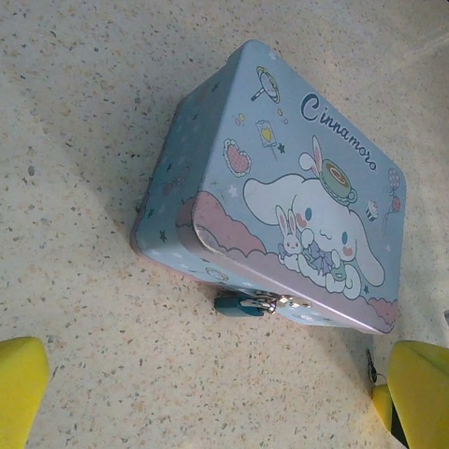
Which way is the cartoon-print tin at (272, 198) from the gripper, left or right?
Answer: My answer: right.
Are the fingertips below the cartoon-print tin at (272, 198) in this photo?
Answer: Yes.
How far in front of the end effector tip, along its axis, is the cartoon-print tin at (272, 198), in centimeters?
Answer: 11.2 cm.
